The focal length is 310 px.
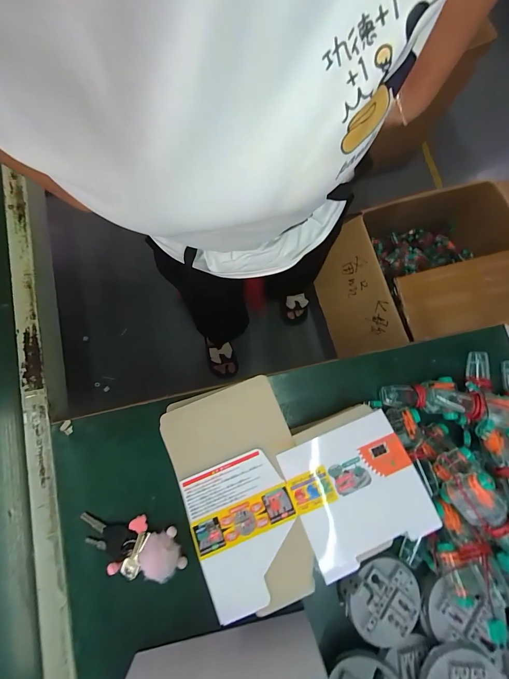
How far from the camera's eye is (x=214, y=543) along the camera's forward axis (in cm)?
40.1

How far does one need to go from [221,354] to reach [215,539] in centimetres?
82.2

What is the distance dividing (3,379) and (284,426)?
0.997 m

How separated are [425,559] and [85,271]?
1.498 meters

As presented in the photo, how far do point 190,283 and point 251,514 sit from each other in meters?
0.746

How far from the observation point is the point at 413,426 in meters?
0.465

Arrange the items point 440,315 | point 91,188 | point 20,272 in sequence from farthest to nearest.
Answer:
point 440,315 > point 20,272 > point 91,188

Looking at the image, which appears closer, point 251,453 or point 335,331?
point 251,453

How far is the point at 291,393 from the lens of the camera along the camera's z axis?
0.545m

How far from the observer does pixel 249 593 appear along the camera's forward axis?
1.531ft

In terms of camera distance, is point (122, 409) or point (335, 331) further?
point (335, 331)

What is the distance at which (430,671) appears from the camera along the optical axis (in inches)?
15.64

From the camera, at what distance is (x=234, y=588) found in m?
0.469

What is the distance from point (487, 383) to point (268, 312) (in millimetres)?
877

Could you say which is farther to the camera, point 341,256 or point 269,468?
point 341,256

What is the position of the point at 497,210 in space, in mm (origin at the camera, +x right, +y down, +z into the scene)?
(858, -454, 1080)

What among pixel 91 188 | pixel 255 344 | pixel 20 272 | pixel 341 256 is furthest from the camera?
pixel 255 344

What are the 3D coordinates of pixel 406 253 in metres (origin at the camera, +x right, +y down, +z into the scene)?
(0.601, -0.342, 1.213)

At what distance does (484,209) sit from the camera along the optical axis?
111.9 centimetres

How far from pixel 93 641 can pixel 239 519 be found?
0.881ft

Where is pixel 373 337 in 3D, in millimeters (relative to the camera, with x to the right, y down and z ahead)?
(383, -6, 986)

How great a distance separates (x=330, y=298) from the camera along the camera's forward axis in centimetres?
107.0

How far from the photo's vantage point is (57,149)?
16.0cm
